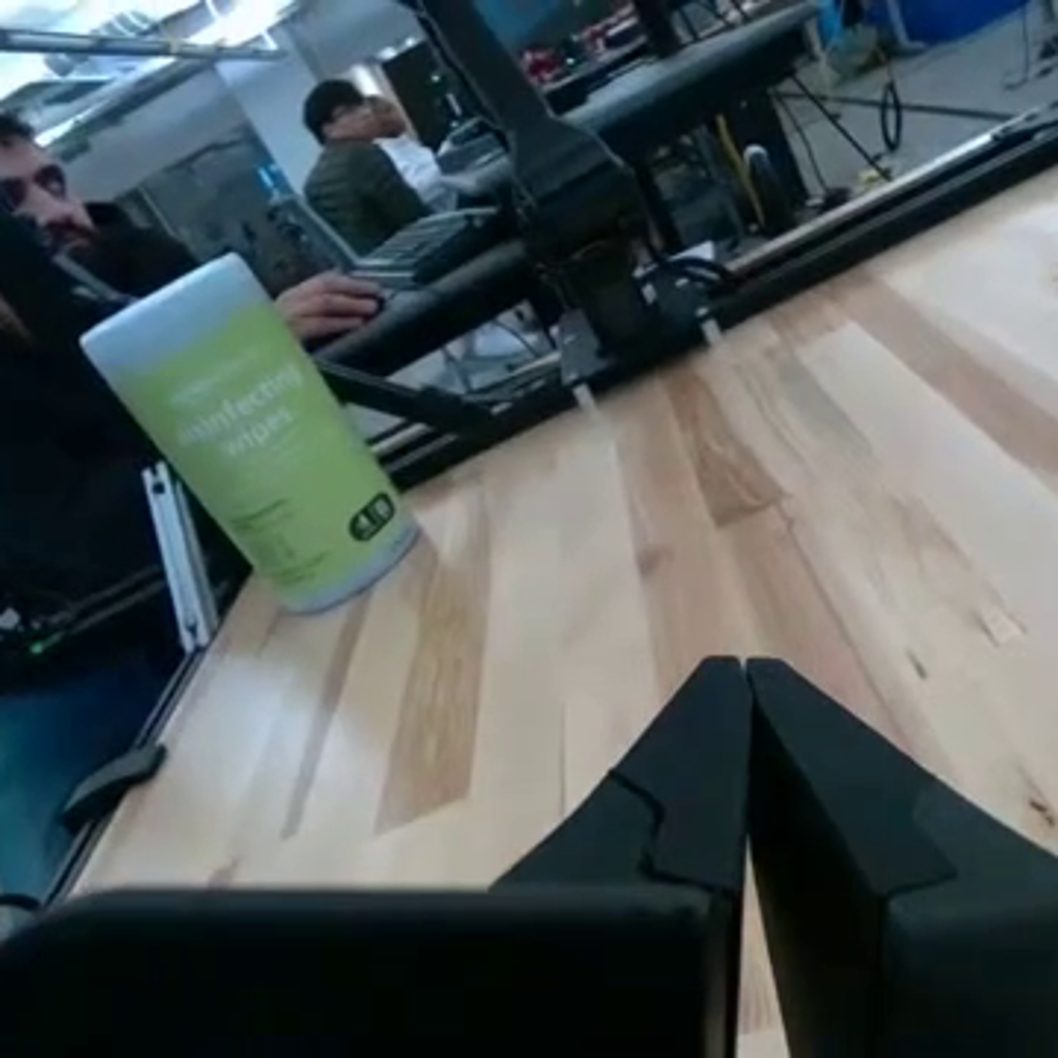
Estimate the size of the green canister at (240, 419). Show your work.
Real size ≈ 21.1 cm
Opposite edges: (156, 293), (355, 592)
Size in the image = sqrt((355 - 156)^2 + (592 - 293)^2) = 359 px
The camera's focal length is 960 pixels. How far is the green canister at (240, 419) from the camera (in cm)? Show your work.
Distance from the camera = focal length * real size / size in the image = 960 * 21.1 / 359 = 56.4 cm
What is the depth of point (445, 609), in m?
0.544
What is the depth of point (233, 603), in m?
0.720
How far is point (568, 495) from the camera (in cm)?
60.1
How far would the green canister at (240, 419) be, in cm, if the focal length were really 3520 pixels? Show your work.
Distance from the camera = focal length * real size / size in the image = 3520 * 21.1 / 359 = 206.9 cm
